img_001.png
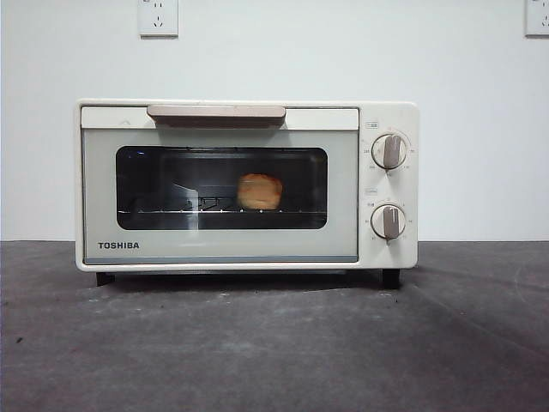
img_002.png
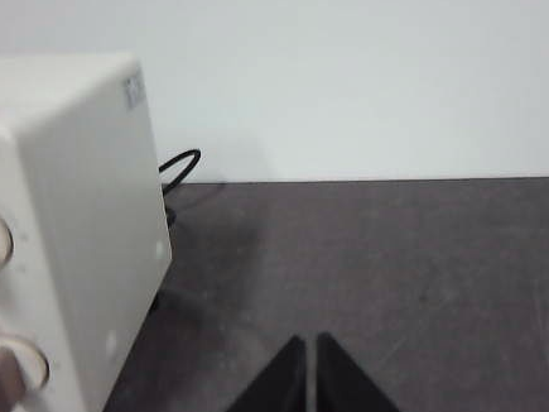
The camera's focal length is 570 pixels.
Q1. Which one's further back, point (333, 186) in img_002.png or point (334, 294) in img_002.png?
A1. point (333, 186) in img_002.png

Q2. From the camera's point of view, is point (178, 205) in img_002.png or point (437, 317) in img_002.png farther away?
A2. point (178, 205) in img_002.png

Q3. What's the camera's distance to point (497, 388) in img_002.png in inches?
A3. 14.7

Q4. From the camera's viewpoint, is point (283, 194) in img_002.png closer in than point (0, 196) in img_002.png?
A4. No

